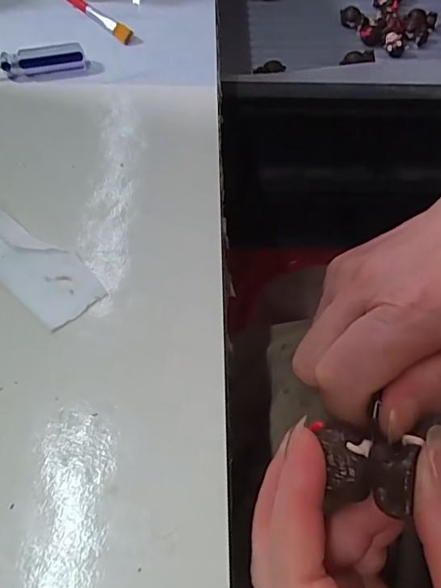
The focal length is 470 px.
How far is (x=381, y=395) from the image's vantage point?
0.559 ft

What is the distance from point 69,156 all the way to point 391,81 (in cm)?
30.1

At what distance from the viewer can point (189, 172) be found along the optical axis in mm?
275

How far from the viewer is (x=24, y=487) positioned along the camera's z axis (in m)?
0.185

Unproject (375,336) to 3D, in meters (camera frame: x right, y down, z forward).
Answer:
(0.055, 0.015, 0.171)

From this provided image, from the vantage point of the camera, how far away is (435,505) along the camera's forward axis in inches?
5.77

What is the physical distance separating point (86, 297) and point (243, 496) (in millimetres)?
163

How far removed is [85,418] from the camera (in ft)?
0.650

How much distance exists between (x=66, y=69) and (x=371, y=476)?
28.8cm

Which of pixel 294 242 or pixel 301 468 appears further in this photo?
pixel 294 242

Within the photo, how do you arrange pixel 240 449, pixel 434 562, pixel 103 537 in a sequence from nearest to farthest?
pixel 434 562, pixel 103 537, pixel 240 449

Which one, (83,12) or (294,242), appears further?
(294,242)

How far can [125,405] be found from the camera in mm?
202

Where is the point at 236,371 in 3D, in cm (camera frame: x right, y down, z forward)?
(1.2, 5.9, 36.0)

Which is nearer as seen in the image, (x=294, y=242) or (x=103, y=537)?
(x=103, y=537)

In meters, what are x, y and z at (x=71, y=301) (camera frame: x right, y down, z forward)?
(-0.070, 0.003, 0.221)

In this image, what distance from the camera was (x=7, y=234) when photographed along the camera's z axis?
229 millimetres

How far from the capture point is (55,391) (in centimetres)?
20.2

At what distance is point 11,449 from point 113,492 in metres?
0.046

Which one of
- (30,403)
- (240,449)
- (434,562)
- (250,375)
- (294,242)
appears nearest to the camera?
(434,562)

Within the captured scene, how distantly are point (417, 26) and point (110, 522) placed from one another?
0.696m

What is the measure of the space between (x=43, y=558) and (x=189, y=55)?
11.90 inches

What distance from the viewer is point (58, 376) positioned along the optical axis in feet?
0.674
